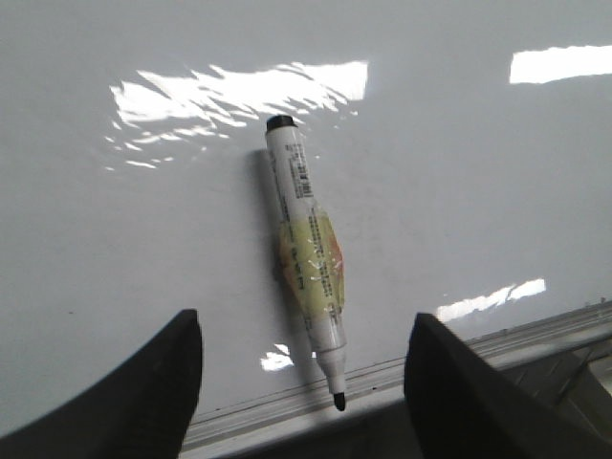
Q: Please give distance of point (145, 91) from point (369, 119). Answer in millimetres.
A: 108 mm
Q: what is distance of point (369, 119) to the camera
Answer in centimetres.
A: 24.1 cm
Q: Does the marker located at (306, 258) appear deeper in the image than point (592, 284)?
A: nope
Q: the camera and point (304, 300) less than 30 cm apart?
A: yep
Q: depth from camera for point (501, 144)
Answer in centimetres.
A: 26.8 cm
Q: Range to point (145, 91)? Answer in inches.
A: 8.1 in
